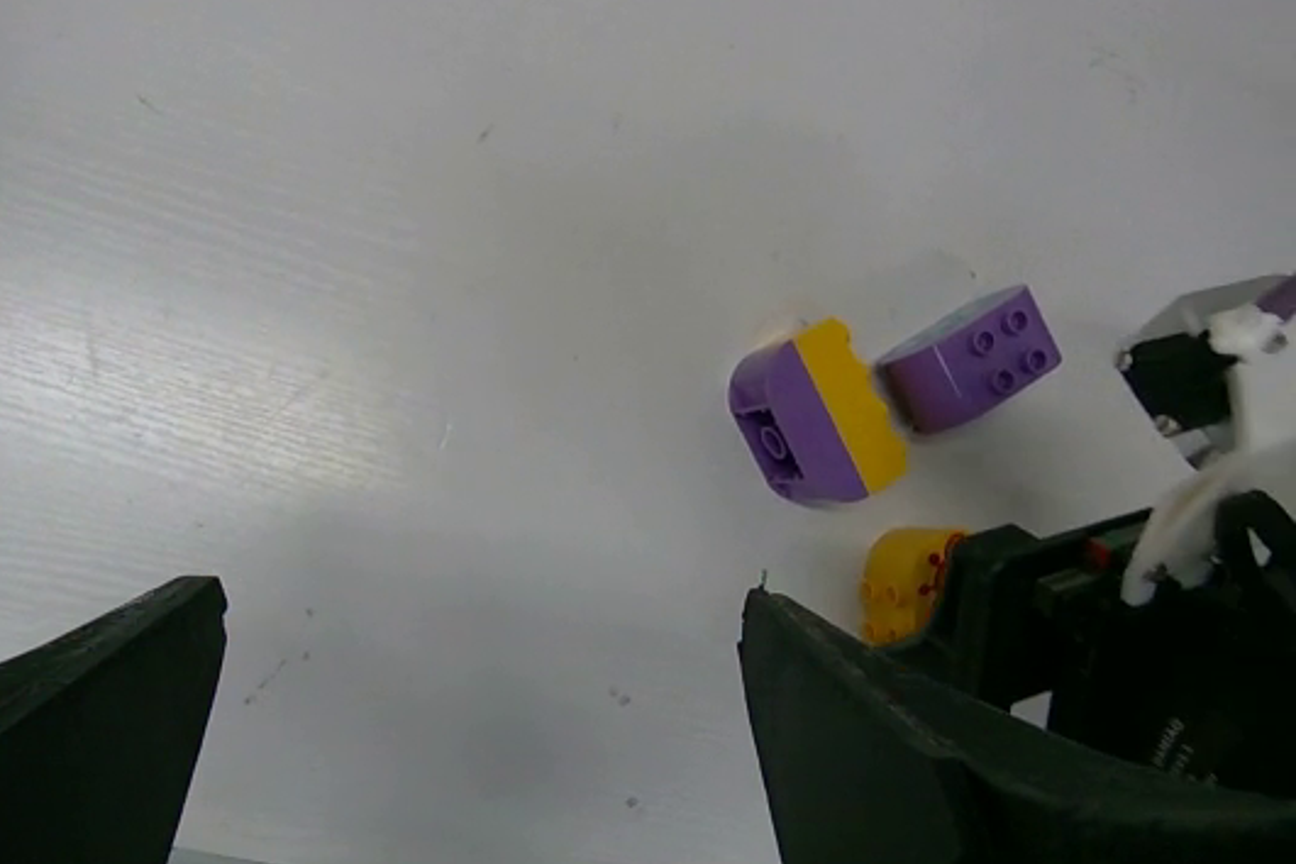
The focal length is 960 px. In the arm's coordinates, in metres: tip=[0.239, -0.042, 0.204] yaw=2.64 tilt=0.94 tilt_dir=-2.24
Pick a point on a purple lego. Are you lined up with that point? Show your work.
Purple lego: at (957, 369)
Going straight down, the gripper lands at: (376, 568)
Error right in the image ≈ 0.203 m
Error up in the image ≈ 0.073 m
Image right, in the arm's axes = (cos(yaw), sin(yaw)) = (cos(2.64), sin(2.64)) = (-0.877, 0.481)
Image up, in the arm's axes = (-sin(yaw), cos(yaw)) = (-0.481, -0.877)
Move = error right · image right + error up · image up = 0.203 · (-0.877, 0.481) + 0.073 · (-0.481, -0.877) = (-0.213, 0.034) m
Goal = tip + move = (0.239, -0.042) + (-0.213, 0.034) = (0.026, -0.008) m
Distance to move = √((-0.213)² + 0.034²) = 0.216 m
Lined up (within 0.02 m)? 0.216 ≥ 0.02, so no
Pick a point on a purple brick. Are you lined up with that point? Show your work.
Purple brick: at (777, 406)
Going straight down, the gripper lands at: (376, 568)
Error right in the image ≈ 0.136 m
Error up in the image ≈ 0.058 m
Image right, in the arm's axes = (cos(yaw), sin(yaw)) = (cos(2.64), sin(2.64)) = (-0.877, 0.481)
Image up, in the arm's axes = (-sin(yaw), cos(yaw)) = (-0.481, -0.877)
Move = error right · image right + error up · image up = 0.136 · (-0.877, 0.481) + 0.058 · (-0.481, -0.877) = (-0.147, 0.015) m
Goal = tip + move = (0.239, -0.042) + (-0.147, 0.015) = (0.092, -0.027) m
Distance to move = √((-0.147)² + 0.015²) = 0.148 m
Lined up (within 0.02 m)? 0.148 ≥ 0.02, so no
